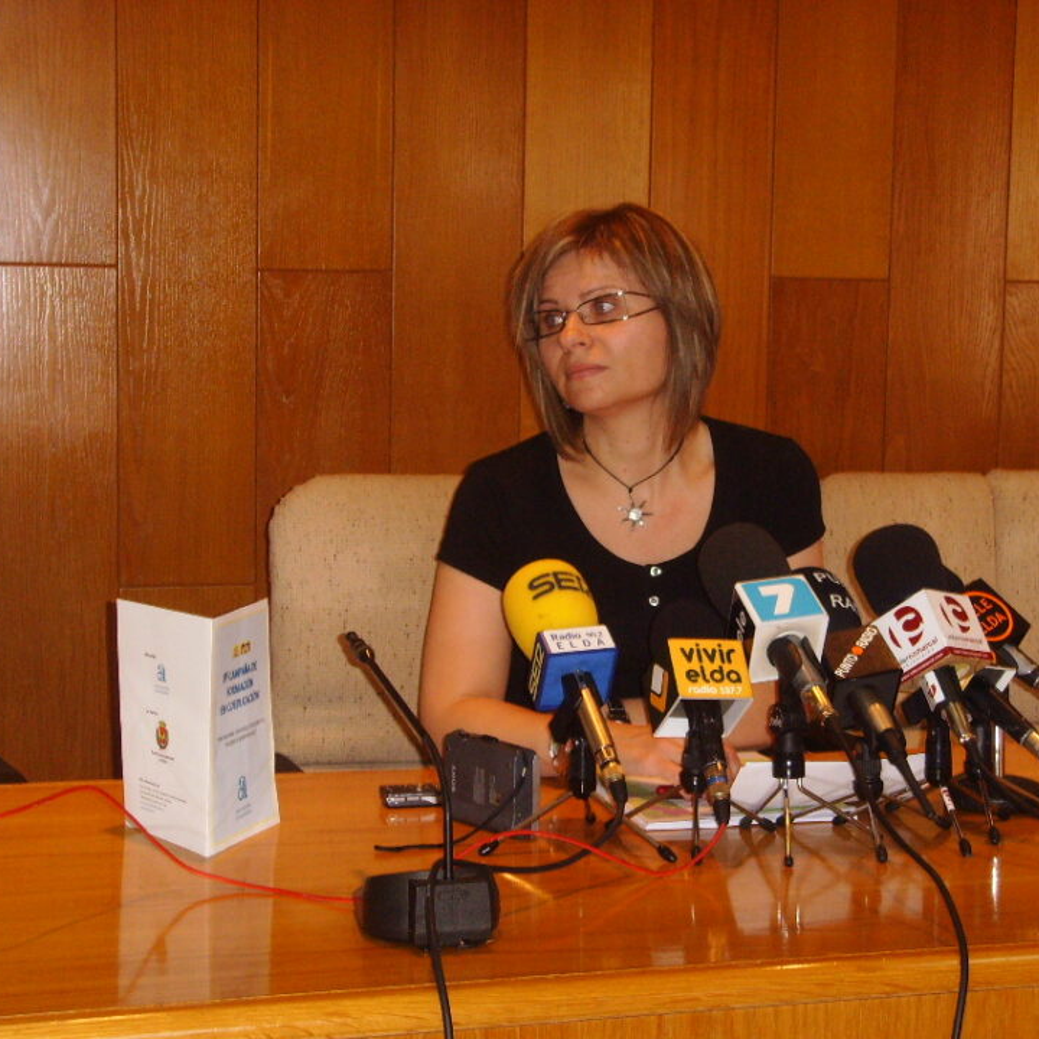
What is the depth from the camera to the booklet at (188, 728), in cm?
213.1
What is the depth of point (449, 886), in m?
1.886
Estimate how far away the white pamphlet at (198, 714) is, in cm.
213.1
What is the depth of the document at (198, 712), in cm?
213.1
